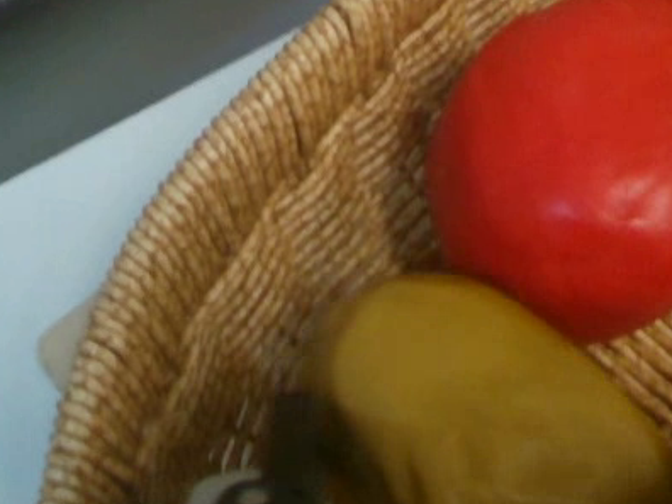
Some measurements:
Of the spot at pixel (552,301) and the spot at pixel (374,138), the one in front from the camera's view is the spot at pixel (552,301).
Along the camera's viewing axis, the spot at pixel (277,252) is 226 mm out.
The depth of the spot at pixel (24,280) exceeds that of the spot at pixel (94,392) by 101 mm.
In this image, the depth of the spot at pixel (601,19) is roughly 201 mm.
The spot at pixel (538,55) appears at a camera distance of 200 mm.
